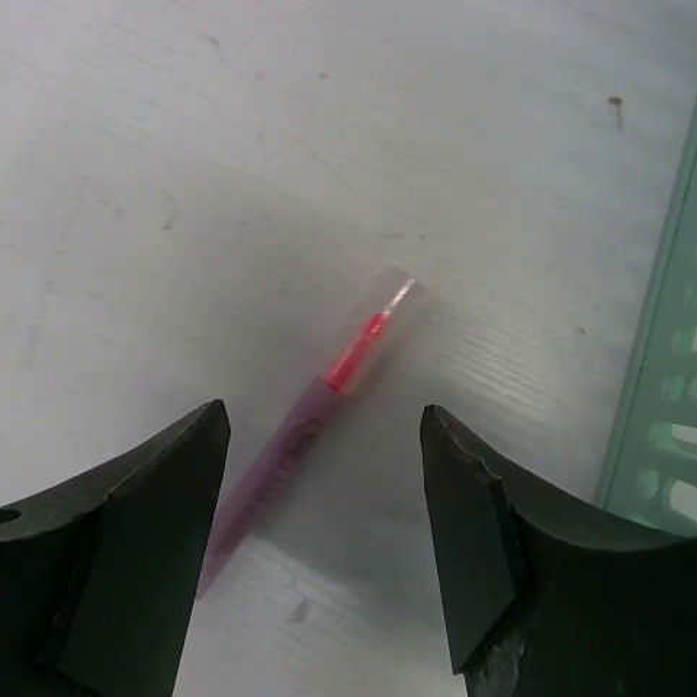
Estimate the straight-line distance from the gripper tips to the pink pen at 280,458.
roughly 27 mm
